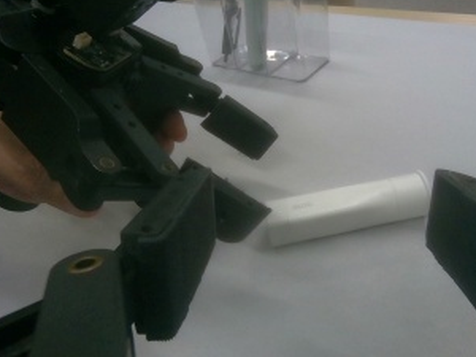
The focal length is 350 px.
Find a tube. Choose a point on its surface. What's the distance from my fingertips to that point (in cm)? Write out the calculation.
Where the fingertips would meet: at (317, 186), depth: about 11.2 cm
Tube: at (346, 208), depth: about 18.2 cm
Forward = object depth - fingertip depth = 18.2 - 11.2 = 7.0 cm
Right of the fingertips: about 2.1 cm
Down from the fingertips: about 1.6 cm
Distance = sqrt(forward^2 + right^2 + down^2) = sqrt(7.0^2 + 2.1^2 + 1.6^2) = 7.5 cm
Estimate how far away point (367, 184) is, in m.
0.190
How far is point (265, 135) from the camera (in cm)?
21.5
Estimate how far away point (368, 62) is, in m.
0.357
